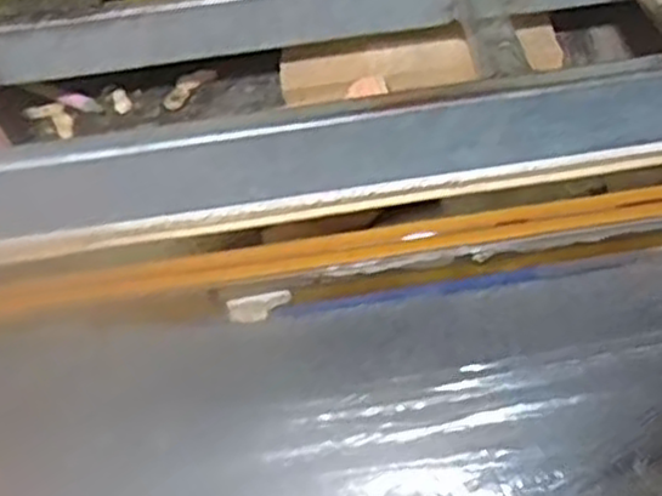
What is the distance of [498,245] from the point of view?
46.6cm

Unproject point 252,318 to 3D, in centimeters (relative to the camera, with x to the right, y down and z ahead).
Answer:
(-4.1, 3.9, 49.5)

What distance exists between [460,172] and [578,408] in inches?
5.30

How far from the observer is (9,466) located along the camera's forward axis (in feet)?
1.45

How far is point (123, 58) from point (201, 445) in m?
0.27

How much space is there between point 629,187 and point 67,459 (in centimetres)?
32.2

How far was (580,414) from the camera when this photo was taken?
42.0 centimetres

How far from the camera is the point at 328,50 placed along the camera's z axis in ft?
2.02

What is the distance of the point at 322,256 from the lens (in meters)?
0.48

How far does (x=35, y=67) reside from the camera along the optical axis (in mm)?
579

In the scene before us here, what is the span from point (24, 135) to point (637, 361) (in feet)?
1.45

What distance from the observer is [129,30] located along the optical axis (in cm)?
57.5

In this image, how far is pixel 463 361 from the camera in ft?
1.50

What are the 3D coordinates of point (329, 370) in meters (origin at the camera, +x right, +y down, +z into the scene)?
(0.002, 0.067, 0.473)

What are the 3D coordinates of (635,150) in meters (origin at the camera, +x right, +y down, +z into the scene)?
(0.152, -0.049, 0.406)

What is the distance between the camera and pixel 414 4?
0.55 m
